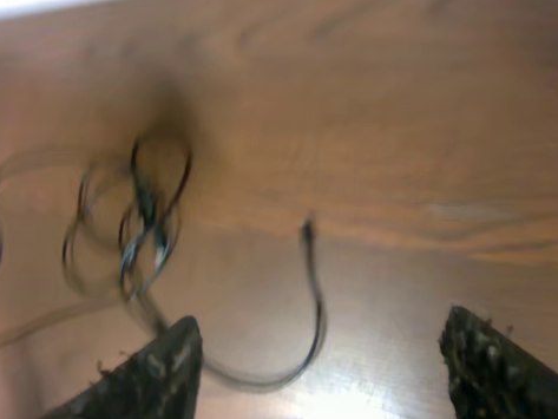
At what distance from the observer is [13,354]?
24.07 inches

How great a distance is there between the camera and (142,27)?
0.584 metres

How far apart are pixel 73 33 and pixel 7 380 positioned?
0.551 m

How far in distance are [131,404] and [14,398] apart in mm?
683

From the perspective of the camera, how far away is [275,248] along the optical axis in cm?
44.4

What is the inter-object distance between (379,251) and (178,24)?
425 mm

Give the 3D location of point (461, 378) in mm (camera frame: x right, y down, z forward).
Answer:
(38, 35, 77)

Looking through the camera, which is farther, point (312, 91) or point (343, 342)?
point (312, 91)

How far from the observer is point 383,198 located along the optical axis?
15.59 inches

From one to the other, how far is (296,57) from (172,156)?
20.9cm

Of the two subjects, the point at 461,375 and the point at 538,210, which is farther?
the point at 538,210

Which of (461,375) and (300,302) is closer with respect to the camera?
(461,375)

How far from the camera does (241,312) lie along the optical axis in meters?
0.453

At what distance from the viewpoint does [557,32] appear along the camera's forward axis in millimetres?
343

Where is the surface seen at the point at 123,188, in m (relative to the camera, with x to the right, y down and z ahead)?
(-0.217, -0.030, 0.558)

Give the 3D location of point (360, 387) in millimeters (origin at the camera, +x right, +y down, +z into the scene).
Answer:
(83, 181, 382)

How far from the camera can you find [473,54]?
14.73 inches

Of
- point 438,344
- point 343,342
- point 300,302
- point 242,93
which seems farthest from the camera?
point 242,93

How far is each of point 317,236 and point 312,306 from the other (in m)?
0.076

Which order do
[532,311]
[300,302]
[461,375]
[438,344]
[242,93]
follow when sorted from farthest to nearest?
[242,93] → [300,302] → [438,344] → [532,311] → [461,375]

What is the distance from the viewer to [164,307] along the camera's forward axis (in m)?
0.501

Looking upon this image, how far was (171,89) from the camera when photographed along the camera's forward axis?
54.3cm

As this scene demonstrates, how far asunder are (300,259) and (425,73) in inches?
9.51
